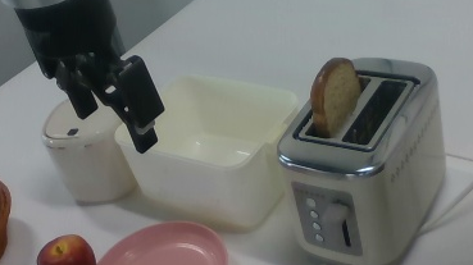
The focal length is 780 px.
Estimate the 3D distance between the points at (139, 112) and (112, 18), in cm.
8.2
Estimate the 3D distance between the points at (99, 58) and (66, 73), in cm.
5.9
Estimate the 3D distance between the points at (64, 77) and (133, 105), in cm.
9.4
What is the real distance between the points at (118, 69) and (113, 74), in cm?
0.6
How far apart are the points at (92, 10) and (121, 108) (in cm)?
9.1
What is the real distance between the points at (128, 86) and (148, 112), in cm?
3.5
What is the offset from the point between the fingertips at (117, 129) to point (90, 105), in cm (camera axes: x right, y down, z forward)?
-3.0, -2.3, 2.4
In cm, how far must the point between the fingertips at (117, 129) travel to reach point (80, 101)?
4.8
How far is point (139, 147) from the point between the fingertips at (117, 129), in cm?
5.1
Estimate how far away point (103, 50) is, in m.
0.65
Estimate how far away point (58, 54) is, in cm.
63.5
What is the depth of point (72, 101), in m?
0.75
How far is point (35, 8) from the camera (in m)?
0.62
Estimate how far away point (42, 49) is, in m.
0.64
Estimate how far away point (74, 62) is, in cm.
67.7
